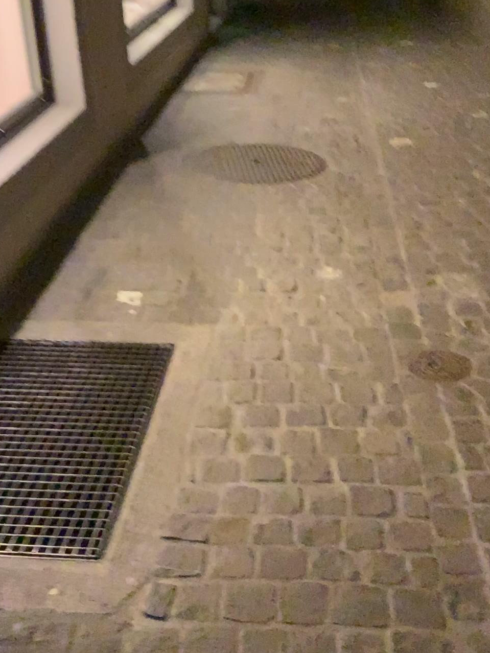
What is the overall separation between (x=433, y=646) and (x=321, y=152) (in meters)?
2.99

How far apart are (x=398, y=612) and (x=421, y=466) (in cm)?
46

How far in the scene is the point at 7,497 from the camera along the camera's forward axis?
196 centimetres

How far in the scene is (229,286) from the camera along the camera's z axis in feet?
9.45

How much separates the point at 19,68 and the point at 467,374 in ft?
8.41

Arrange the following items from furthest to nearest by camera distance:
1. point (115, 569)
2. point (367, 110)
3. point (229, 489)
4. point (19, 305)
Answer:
point (367, 110) > point (19, 305) > point (229, 489) > point (115, 569)

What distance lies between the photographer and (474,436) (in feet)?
6.89

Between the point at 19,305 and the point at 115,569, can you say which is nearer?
the point at 115,569

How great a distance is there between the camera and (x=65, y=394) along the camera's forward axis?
2.32 m

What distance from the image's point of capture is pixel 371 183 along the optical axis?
375cm

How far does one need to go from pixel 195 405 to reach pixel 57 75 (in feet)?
7.09

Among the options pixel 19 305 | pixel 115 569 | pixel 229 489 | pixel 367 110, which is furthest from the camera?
pixel 367 110

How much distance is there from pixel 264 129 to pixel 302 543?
3.13 m

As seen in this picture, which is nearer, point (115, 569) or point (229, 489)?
point (115, 569)

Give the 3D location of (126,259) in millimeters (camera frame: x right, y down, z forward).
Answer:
(-450, -254, 3083)

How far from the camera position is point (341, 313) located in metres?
2.69

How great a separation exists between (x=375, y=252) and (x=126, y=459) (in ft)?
4.74

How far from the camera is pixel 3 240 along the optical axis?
2.92 meters

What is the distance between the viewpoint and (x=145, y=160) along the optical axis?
4064 millimetres

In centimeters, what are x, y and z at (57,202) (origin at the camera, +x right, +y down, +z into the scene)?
(-80, -53, 344)

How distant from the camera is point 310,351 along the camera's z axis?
2485 millimetres

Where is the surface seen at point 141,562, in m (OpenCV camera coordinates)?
(-0.22, 0.51, 1.77)
